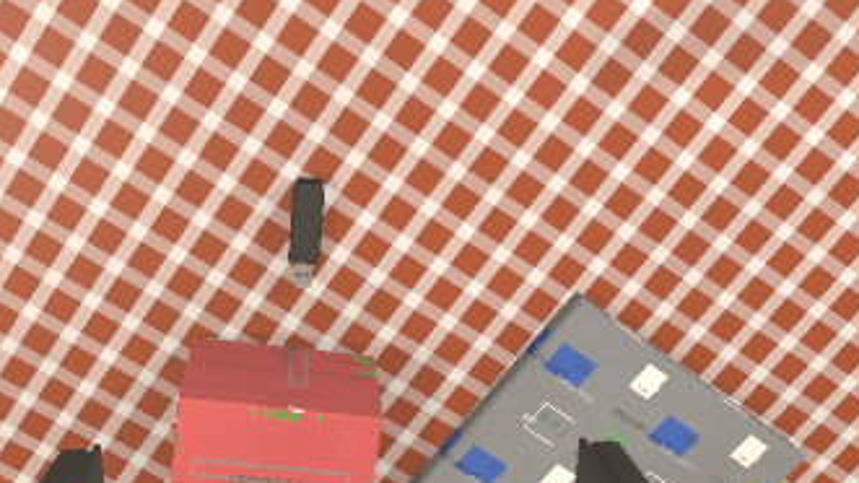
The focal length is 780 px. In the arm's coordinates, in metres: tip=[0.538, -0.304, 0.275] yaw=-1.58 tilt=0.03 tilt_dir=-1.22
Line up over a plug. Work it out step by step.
Plug: at (304, 227)
Where the gripper would land: (319, 158)
Offset right in the picture ≈ -0.008 m
Offset up in the picture ≈ -0.028 m
Picture right, in the arm's axes = (cos(yaw), sin(yaw)) = (cos(-1.58), sin(-1.58)) = (-0.009, -1.000)
Picture up, in the arm's axes = (-sin(yaw), cos(yaw)) = (1.000, -0.009)
Move = offset right × picture right + offset up × picture up = -0.008 × (-0.009, -1.000) + (-0.028) × (1.000, -0.009) = (-0.028, 0.008) m
Goal = tip + move = (0.538, -0.304) + (-0.028, 0.008) = (0.510, -0.296) m
Length of the move = √((-0.028)² + 0.008²) = 0.029 m
Lined up before the move (within 0.02 m)? 0.029 ≥ 0.02, so no
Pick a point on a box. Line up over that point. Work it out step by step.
Box: at (273, 453)
Where the gripper would land: (319, 158)
Offset right in the picture ≈ -0.023 m
Offset up in the picture ≈ -0.114 m
Picture right, in the arm's axes = (cos(yaw), sin(yaw)) = (cos(-1.58), sin(-1.58)) = (-0.009, -1.000)
Picture up, in the arm's axes = (-sin(yaw), cos(yaw)) = (1.000, -0.009)
Move = offset right × picture right + offset up × picture up = -0.023 × (-0.009, -1.000) + (-0.114) × (1.000, -0.009) = (-0.114, 0.024) m
Goal = tip + move = (0.538, -0.304) + (-0.114, 0.024) = (0.424, -0.280) m
Length of the move = √((-0.114)² + 0.024²) = 0.116 m
Lined up before the move (within 0.02 m)? 0.116 ≥ 0.02, so no
